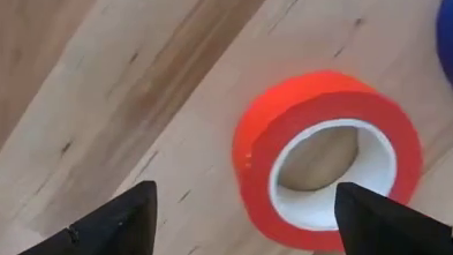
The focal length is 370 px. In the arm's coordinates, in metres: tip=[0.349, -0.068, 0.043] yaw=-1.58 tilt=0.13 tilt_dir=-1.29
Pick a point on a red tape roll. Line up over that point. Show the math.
Red tape roll: at (321, 100)
Where the gripper would land: (236, 181)
Gap right in the image ≈ 0.027 m
Gap up in the image ≈ 0.027 m
Image right, in the arm's axes = (cos(yaw), sin(yaw)) = (cos(-1.58), sin(-1.58)) = (-0.009, -1.000)
Image up, in the arm's axes = (-sin(yaw), cos(yaw)) = (1.000, -0.009)
Move = gap right * image right + gap up * image up = 0.027 * (-0.009, -1.000) + 0.027 * (1.000, -0.009) = (0.027, -0.027) m
Target = tip + move = (0.349, -0.068) + (0.027, -0.027) = (0.376, -0.095) m
Length of the move = sqrt(0.027^2 + (-0.027)^2) = 0.038 m
Already lined up (within 0.02 m)? 0.038 >= 0.02, so no
